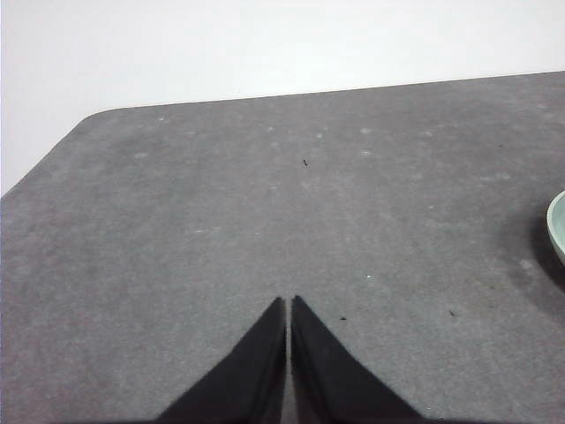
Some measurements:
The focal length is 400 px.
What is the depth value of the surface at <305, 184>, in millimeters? Roughly 429 mm.
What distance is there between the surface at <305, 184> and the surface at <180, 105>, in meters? Roughly 0.359 m.
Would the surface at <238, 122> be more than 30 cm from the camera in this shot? Yep.
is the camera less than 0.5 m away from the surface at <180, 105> Nope.
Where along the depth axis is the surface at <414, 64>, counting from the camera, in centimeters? Roughly 68.9 cm.
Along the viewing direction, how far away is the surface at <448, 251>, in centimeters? Roughly 32.3 cm.
